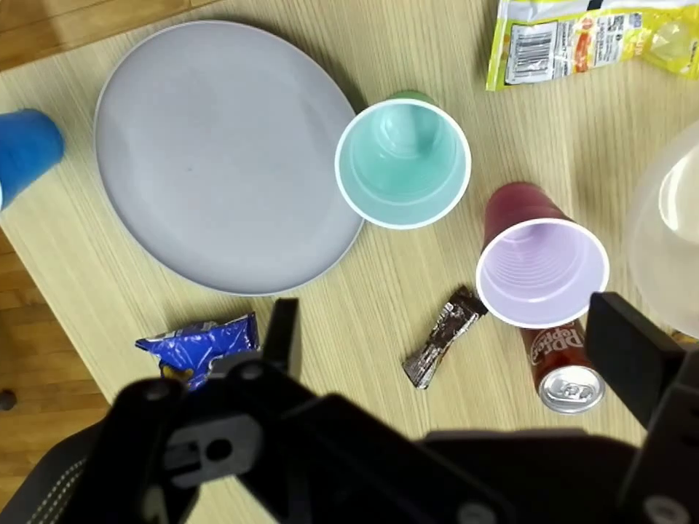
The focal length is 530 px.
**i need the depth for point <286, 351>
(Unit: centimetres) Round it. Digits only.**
13

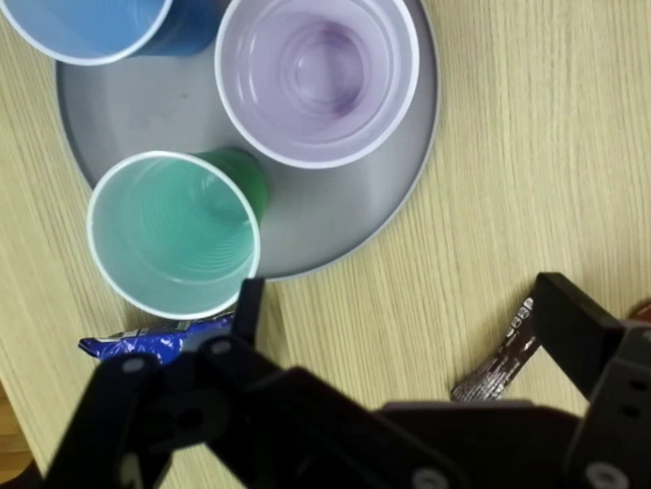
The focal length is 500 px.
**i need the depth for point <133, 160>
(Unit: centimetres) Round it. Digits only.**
24

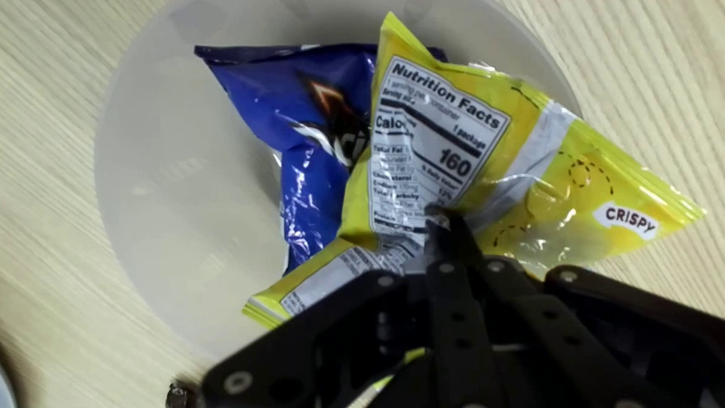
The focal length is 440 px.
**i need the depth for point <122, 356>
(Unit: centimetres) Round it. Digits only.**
33

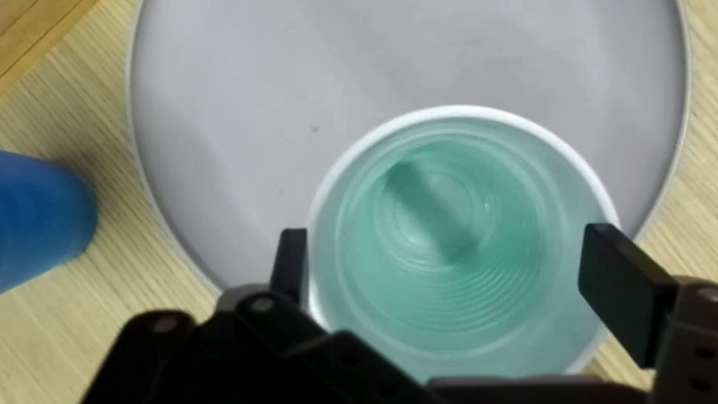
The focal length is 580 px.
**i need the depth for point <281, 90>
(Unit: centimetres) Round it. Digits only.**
29

